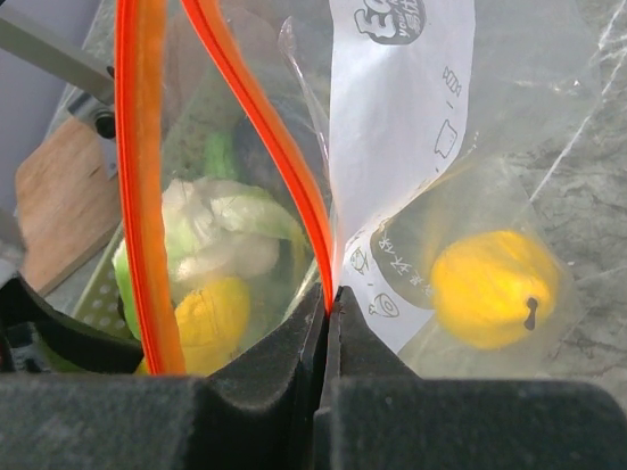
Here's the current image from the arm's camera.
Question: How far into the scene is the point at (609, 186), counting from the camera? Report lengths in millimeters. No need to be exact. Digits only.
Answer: 319

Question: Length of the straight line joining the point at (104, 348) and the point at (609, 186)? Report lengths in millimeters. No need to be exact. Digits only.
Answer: 342

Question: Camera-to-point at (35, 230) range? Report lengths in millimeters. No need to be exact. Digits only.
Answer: 661

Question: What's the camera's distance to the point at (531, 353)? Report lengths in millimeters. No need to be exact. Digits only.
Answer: 317

